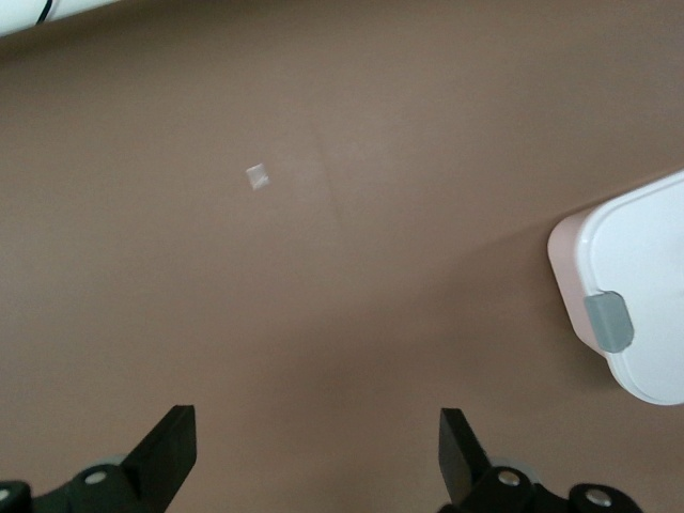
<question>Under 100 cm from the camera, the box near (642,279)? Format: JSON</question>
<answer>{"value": true}</answer>
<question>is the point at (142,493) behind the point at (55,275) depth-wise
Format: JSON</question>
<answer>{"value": false}</answer>
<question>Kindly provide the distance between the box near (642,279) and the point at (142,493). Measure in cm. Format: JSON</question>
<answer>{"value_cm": 50.0}</answer>
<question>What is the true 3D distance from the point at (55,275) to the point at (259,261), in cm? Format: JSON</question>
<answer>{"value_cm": 30.2}</answer>
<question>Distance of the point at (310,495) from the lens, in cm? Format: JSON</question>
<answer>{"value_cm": 62.4}</answer>
